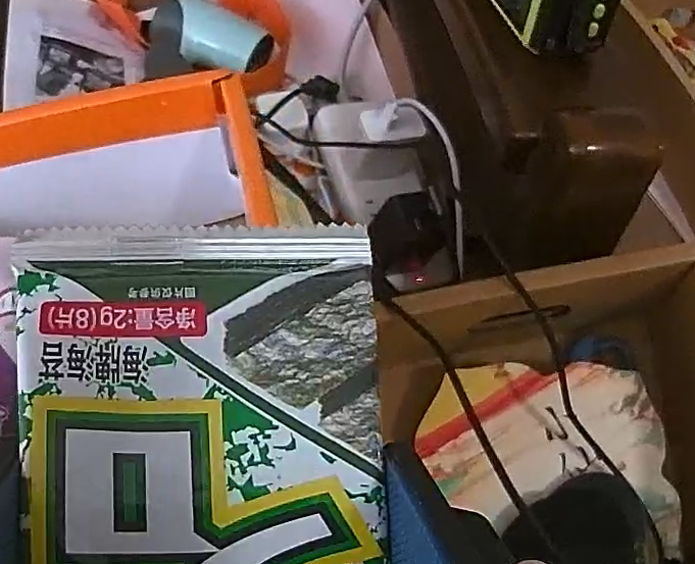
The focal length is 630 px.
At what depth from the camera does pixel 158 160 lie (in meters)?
0.208

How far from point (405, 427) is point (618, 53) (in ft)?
0.885

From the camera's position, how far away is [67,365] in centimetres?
10.7

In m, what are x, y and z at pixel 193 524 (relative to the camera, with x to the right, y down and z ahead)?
(-0.026, 0.043, 0.102)

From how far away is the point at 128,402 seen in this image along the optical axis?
10.8 cm

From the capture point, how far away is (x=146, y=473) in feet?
0.339

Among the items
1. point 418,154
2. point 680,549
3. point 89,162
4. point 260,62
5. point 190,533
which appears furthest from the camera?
point 260,62

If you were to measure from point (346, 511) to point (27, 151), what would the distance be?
0.159 m

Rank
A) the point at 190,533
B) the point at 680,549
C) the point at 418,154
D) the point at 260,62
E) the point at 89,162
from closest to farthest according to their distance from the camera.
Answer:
the point at 190,533 → the point at 89,162 → the point at 680,549 → the point at 418,154 → the point at 260,62

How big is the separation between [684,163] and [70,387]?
50.9 cm

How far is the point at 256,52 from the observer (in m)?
0.528

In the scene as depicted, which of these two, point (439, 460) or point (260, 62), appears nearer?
point (439, 460)

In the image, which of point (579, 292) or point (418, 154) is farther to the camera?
point (418, 154)

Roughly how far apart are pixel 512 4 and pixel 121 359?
32.3 centimetres

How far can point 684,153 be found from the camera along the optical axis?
1.532 feet

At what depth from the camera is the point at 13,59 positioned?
0.469 m

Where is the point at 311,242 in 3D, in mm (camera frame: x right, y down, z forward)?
(-8, -9, 135)

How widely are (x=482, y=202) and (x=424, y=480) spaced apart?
0.303 metres

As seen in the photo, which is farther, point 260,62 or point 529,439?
point 260,62

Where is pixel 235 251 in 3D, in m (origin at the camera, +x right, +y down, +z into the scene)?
(-0.023, -0.006, 0.128)

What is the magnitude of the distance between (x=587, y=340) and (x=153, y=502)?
34.0 centimetres

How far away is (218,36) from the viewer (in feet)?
1.703

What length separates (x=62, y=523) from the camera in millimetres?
95
